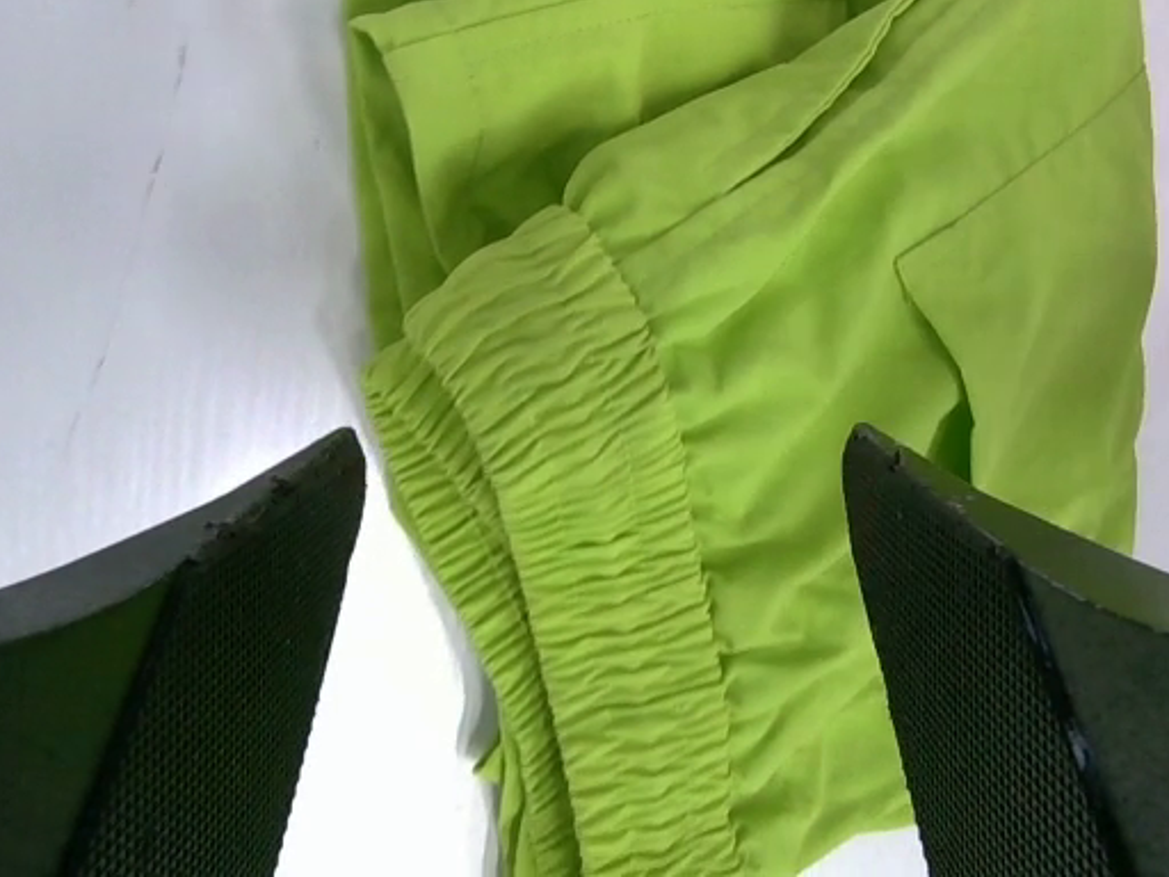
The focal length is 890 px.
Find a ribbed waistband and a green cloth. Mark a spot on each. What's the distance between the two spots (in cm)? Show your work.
Ribbed waistband: at (519, 403), depth: about 18.3 cm
Green cloth: at (747, 158), depth: about 20.1 cm
Gap across the image: about 7.3 cm
Depth gap = 20.1 - 18.3 = 1.8 cm
Total distance = sqrt(gap across the image^2 + depth gap^2) = sqrt(7.3^2 + 1.8^2) = 7.5 cm
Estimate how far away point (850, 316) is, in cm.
22.2
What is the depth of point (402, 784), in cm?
24.3
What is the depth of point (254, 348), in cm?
21.5
